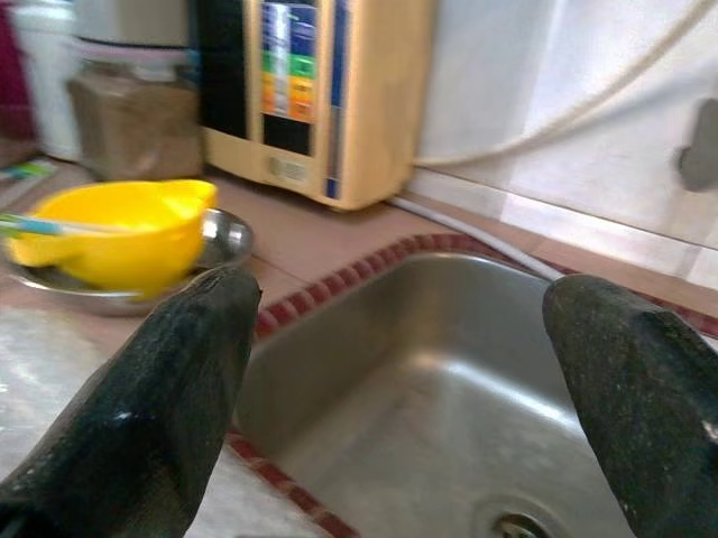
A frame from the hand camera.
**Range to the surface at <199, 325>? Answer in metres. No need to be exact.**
0.07 metres

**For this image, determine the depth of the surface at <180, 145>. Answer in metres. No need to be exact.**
0.50 metres

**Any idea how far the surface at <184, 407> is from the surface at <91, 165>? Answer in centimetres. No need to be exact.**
54 centimetres

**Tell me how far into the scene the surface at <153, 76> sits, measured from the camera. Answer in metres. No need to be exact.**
0.45 metres

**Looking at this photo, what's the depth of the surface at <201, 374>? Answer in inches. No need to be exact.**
3 inches

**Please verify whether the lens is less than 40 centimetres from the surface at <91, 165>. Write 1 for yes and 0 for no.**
0

